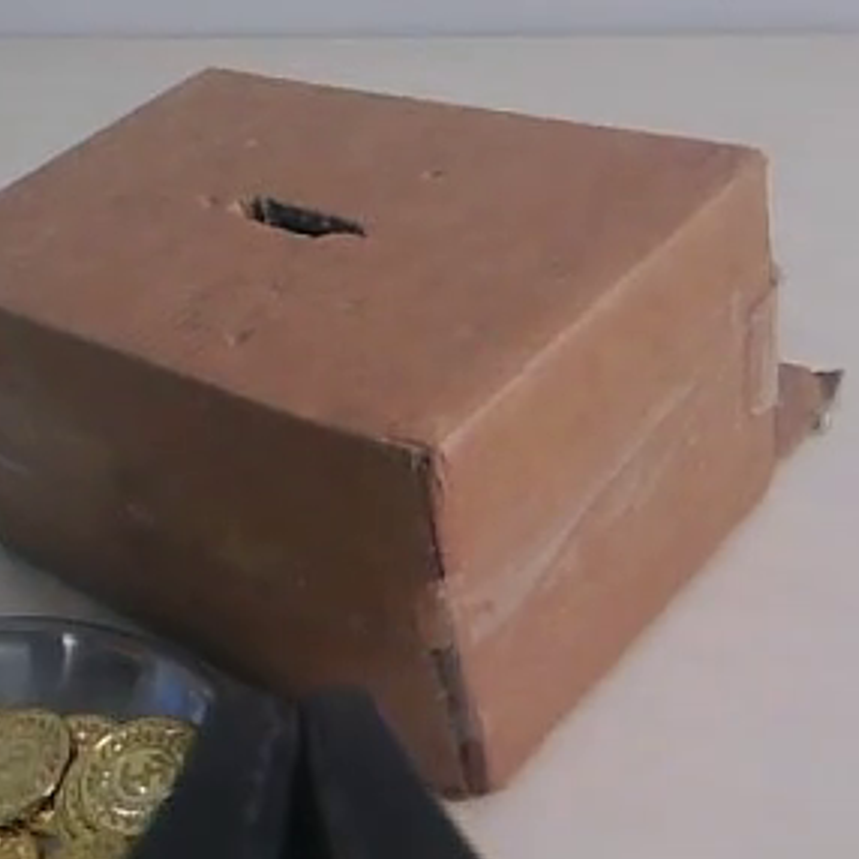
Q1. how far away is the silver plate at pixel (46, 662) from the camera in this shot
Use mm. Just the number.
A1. 401

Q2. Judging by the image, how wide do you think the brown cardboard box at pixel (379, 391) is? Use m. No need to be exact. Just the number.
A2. 0.21

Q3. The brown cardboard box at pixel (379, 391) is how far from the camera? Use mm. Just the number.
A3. 307

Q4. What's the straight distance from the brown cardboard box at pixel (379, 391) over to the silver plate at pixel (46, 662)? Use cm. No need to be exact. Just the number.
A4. 15

